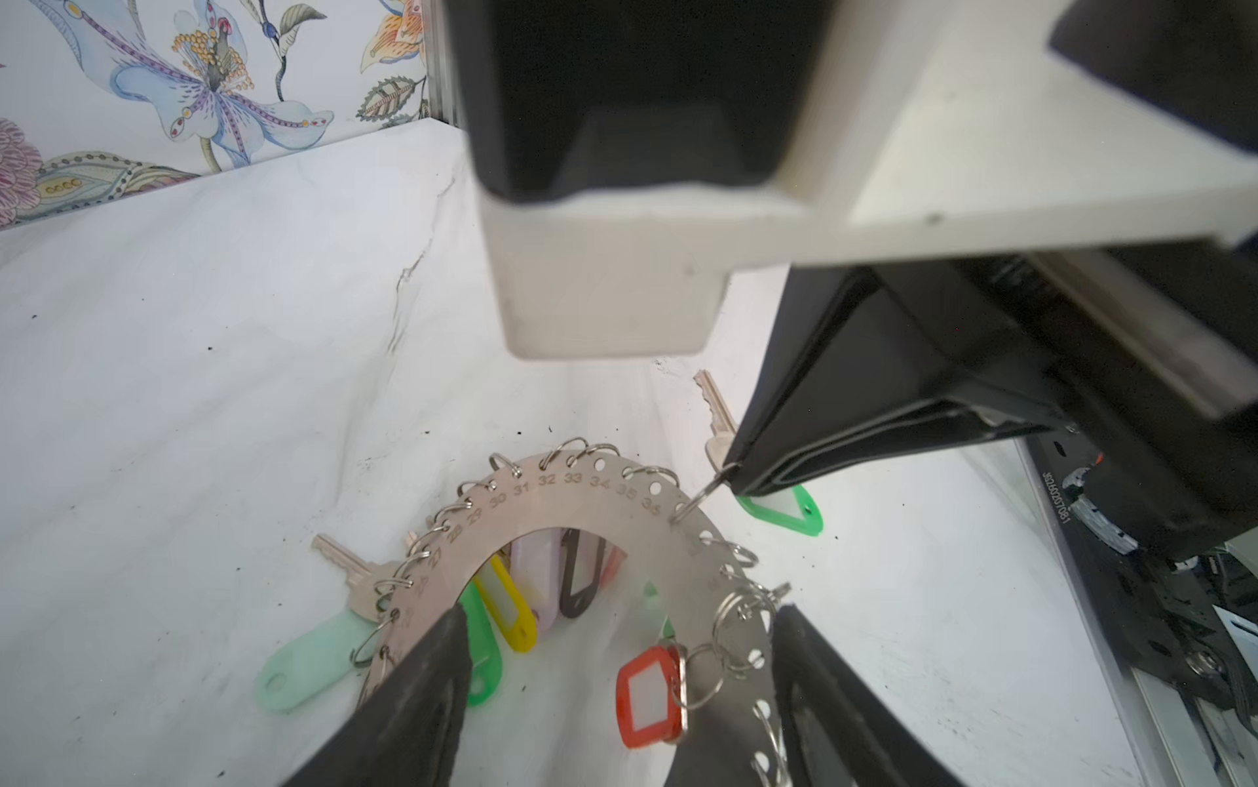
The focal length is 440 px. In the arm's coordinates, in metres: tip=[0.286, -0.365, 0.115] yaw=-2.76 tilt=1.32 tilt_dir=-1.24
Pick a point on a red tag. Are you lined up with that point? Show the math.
Red tag: pixel (648, 714)
Where the gripper would land if it went straight down: (618, 637)
Gap right in the picture ~ 0.020 m
Gap up in the picture ~ 0.002 m
Picture right, in the arm's axes = (cos(yaw), sin(yaw)) = (cos(-2.76), sin(-2.76)) = (-0.928, -0.372)
Picture up, in the arm's axes = (-sin(yaw), cos(yaw)) = (0.372, -0.928)
Move = gap right * picture right + gap up * picture up = 0.020 * (-0.928, -0.372) + 0.002 * (0.372, -0.928) = (-0.018, -0.009) m
Goal = tip + move = (0.286, -0.365) + (-0.018, -0.009) = (0.268, -0.374) m
Distance to move = sqrt((-0.018)**2 + (-0.009)**2) = 0.02012 m
Lined up (within 0.02 m)? 0.02012 >= 0.02, so no
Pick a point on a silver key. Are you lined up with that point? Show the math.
Silver key: pixel (364, 572)
Where the gripper would land if it went straight down: (618, 637)
Gap right in the picture ~ -0.094 m
Gap up in the picture ~ 0.059 m
Picture right, in the arm's axes = (cos(yaw), sin(yaw)) = (cos(-2.76), sin(-2.76)) = (-0.928, -0.372)
Picture up, in the arm's axes = (-sin(yaw), cos(yaw)) = (0.372, -0.928)
Move = gap right * picture right + gap up * picture up = -0.094 * (-0.928, -0.372) + 0.059 * (0.372, -0.928) = (0.109, -0.020) m
Goal = tip + move = (0.286, -0.365) + (0.109, -0.020) = (0.395, -0.385) m
Distance to move = sqrt(0.109**2 + (-0.020)**2) = 0.111 m
Lined up (within 0.02 m)? 0.111 >= 0.02, so no
